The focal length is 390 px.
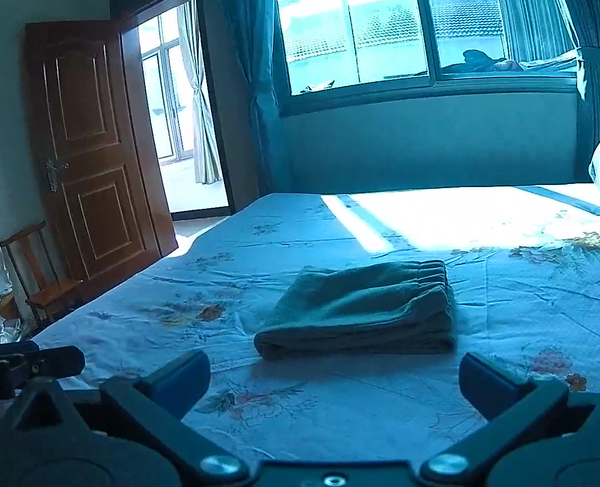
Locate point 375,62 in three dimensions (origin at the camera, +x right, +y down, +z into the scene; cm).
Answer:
(40.0, -101.8, 196.3)

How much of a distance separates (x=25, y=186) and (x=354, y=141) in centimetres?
194.3

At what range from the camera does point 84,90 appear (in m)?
2.115

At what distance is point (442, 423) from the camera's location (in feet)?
1.207

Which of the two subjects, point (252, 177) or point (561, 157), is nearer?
point (561, 157)

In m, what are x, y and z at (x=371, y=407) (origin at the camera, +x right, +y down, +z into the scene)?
(0.081, 0.192, 0.418)

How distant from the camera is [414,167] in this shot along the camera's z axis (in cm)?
184.8

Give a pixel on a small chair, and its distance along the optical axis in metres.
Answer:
(42, 275), 1.944 metres

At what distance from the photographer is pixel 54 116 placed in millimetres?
1951

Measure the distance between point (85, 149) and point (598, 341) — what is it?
8.667 feet

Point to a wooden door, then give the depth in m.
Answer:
(86, 145), 2.186 m

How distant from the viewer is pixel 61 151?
2025mm

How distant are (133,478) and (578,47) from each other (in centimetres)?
204.7

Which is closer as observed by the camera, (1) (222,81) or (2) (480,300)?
(2) (480,300)

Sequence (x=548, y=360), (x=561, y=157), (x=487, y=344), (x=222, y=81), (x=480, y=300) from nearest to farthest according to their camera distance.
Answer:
(x=548, y=360) < (x=487, y=344) < (x=480, y=300) < (x=561, y=157) < (x=222, y=81)

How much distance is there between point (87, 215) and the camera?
2207 millimetres

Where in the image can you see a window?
(398, 11)

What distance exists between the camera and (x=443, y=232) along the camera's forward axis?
3.033ft

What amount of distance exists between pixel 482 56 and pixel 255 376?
2.204 m

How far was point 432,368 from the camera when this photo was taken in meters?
0.460
